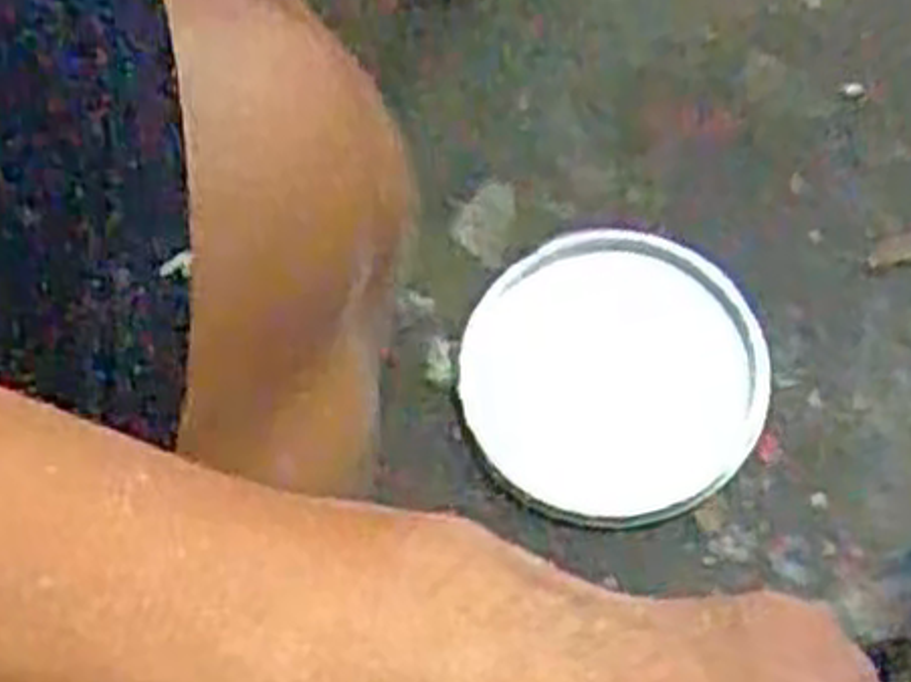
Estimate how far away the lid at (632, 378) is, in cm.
77.4
